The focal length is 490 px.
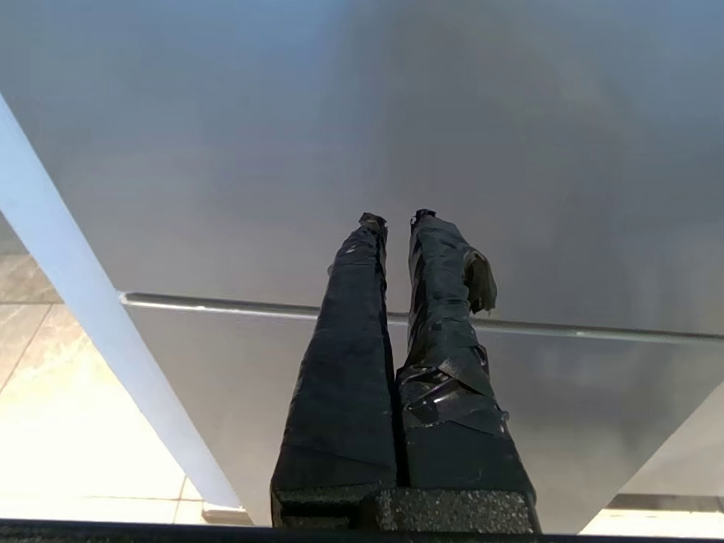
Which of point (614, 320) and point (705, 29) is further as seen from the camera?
point (614, 320)

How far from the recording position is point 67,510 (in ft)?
3.292

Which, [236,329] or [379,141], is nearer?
[379,141]

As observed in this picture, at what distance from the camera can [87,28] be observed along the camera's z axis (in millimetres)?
273

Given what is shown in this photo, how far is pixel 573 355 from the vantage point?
0.463m

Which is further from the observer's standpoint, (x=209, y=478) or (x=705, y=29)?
(x=209, y=478)

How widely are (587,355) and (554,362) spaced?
0.029 meters

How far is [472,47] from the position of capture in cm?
27.3

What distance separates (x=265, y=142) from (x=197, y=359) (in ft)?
0.904

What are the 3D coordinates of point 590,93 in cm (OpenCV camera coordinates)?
(13.0, -10.2, 28.9)

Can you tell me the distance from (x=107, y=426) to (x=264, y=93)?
43.12 inches

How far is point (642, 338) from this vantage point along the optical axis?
443mm

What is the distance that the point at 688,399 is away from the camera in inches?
19.94

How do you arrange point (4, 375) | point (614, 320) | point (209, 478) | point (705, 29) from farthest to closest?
point (4, 375), point (209, 478), point (614, 320), point (705, 29)

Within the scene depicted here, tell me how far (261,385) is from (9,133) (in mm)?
332

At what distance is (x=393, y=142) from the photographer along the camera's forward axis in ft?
1.036

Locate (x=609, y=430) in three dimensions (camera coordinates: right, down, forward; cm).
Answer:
(27.6, 17.8, 56.0)

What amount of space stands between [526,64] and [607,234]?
148 millimetres

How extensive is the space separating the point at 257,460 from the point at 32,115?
1.723 ft

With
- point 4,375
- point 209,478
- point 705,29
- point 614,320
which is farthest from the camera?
point 4,375

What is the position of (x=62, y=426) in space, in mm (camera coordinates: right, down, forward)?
(-735, 381, 1151)

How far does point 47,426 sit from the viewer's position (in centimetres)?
115.4

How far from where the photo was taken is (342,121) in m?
0.308
